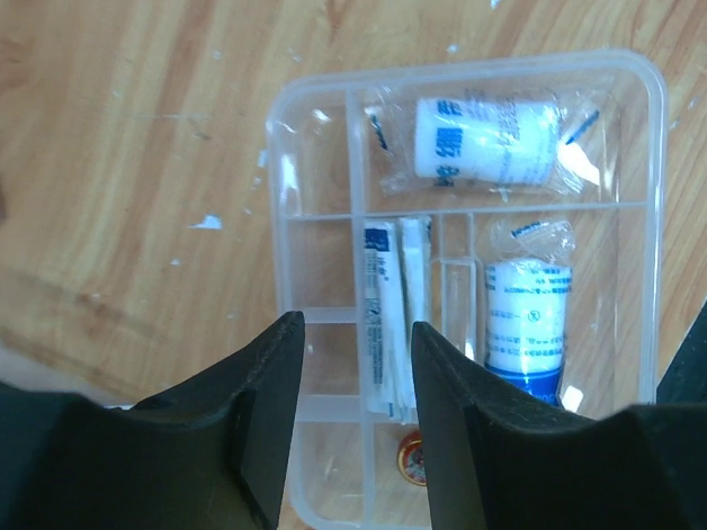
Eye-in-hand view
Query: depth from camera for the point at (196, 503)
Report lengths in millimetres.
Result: 62 mm
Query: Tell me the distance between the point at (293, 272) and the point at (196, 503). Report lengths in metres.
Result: 0.158 m
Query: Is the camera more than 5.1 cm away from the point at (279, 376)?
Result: yes
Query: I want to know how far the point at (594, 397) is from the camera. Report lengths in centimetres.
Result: 20.2 cm
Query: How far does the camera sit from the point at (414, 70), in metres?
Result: 0.197 m
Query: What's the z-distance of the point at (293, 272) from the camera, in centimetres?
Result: 21.7 cm
